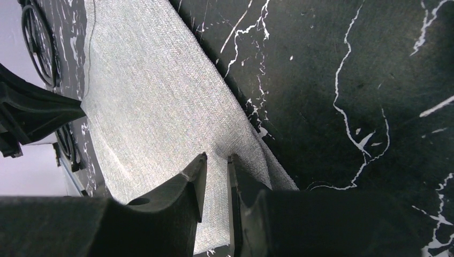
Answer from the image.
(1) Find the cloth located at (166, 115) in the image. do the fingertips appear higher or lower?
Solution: lower
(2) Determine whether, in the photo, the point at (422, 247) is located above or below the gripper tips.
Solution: below
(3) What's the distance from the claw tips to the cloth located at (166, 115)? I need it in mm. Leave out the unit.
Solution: 68
